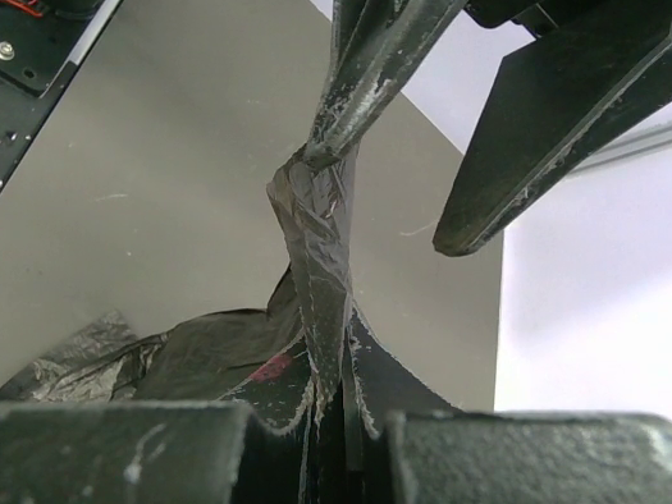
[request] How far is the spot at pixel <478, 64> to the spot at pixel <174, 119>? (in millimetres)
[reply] About 487 mm.
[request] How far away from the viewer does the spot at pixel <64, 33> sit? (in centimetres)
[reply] About 42.1 cm.
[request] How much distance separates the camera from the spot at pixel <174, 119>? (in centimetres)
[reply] About 48.8 cm.
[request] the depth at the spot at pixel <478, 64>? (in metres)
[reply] About 0.756 m.
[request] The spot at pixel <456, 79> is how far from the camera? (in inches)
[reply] About 31.0 in.
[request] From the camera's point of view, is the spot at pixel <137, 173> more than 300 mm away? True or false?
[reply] True.
